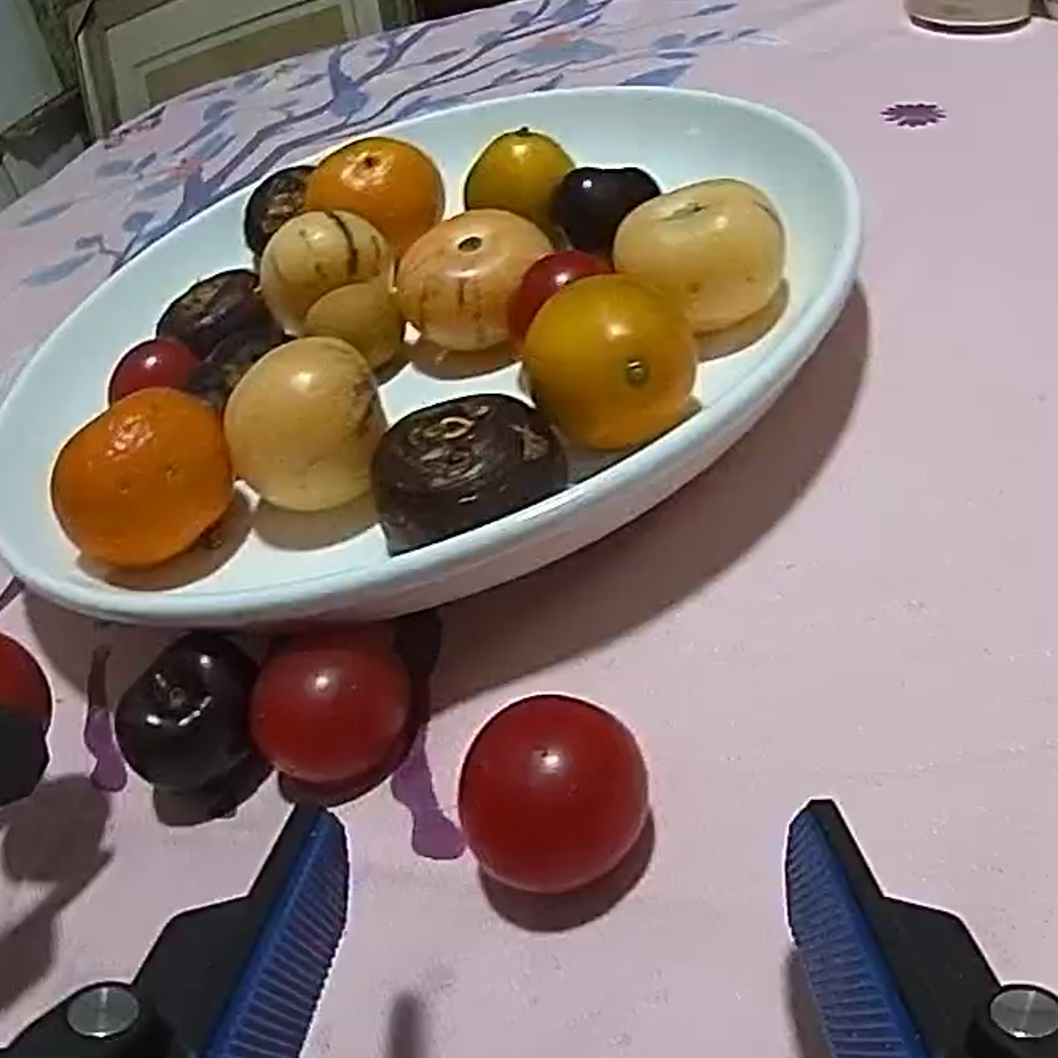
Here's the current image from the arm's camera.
I'm curious how wide the red tomato at (550, 779) is. Roughly is fine. Write numbers in words.
=> Three centimetres.
The small dark round fruit at (179, 722) and the red tomato at (550, 779): which of them is farther from the lens?
=> The small dark round fruit.
Give an estimate of the distance between the small dark round fruit at (179, 722) and the white plate at (736, 131). Roughly is fine. Write numbers in words.
=> Twenty-four centimetres.
